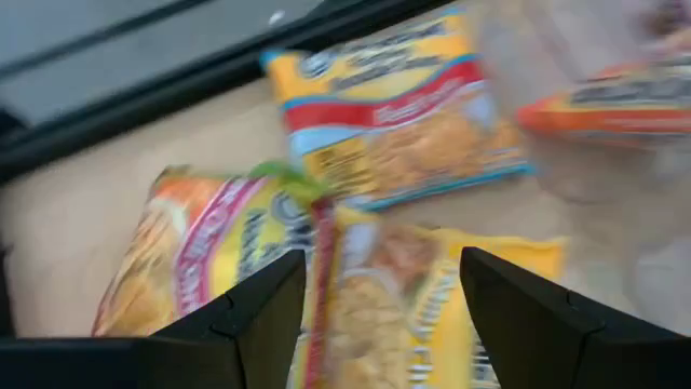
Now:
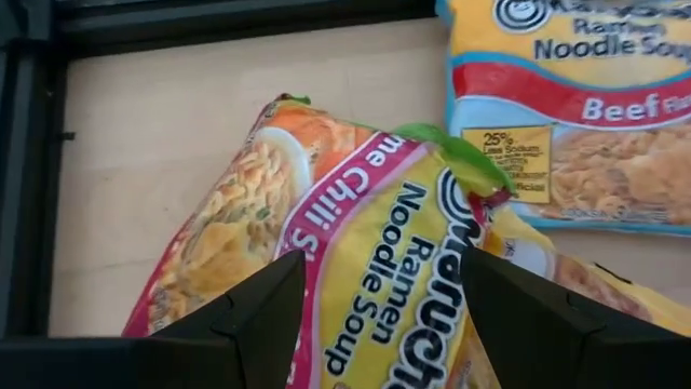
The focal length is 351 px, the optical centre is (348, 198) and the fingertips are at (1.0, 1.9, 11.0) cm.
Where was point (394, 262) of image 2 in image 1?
[252, 268]
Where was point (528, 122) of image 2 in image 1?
[344, 137]
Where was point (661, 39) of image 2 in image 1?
[408, 57]
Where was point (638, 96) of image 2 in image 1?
[407, 99]
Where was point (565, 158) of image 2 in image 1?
[377, 154]
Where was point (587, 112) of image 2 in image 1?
[380, 119]
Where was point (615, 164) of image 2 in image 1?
[408, 149]
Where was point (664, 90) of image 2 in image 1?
[422, 90]
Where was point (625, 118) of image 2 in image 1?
[404, 116]
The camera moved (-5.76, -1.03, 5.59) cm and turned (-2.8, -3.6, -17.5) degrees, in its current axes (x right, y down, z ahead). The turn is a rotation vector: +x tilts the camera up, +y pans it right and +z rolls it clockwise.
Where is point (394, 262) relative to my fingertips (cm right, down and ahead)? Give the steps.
In image 1: (252, 268)
Lens distortion: small
With the camera's turn undone = (252, 268) rotated by (2.8, 3.6, 17.5) degrees = (262, 222)
Parallax in x = 262 − 394 = -132 px
Pixels from centre = 262 − 348 = -86 px
Depth = (focal length × move right − pixels from centre × move ahead) / parallax = (351 × (-5.76) − (-86) × 5.59) / (-132) = (-2021.76 − (-480.74)) / (-132) = -1541.02 / (-132) = 11.7 cm
Right of the camera = (x − centre x) × depth / focal length = (394 − 348) × 11.7 / 351 = 1.5 cm
Down from the camera = (y − centre y) × depth / focal length = (262 − 198) × 11.7 / 351 = 2.1 cm
From the fingertips = (right, down, depth) − fingertips = (1.5, 2.1, 11.7) − (1.0, 1.9, 11.0) = (0.5, 0.2, 0.7) cm
Between the fingers? maybe
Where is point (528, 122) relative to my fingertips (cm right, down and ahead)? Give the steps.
In image 1: (344, 137)
Lens distortion: small
With the camera's turn undone = (344, 137) rotated by (2.8, 3.6, 17.5) degrees = (387, 124)
Parallax in x = 387 − 528 = -141 px
Pixels from centre = 387 − 348 = 39 px
Depth = (focal length × move right − pixels from centre × move ahead) / parallax = (351 × (-5.76) − 39 × 5.59) / (-141) = (-2021.76 − 218.01) / (-141) = -2239.77 / (-141) = 15.9 cm
Right of the camera = (x − centre x) × depth / focal length = (528 − 348) × 15.9 / 351 = 8.2 cm
Down from the camera = (y − centre y) × depth / focal length = (122 − 198) × 15.9 / 351 = -3.4 cm
From the fingertips = (right, down, depth) − fingertips = (8.2, -3.4, 15.9) − (1.0, 1.9, 11.0) = (7.2, -5.3, 4.9) cm
Between the fingers? no
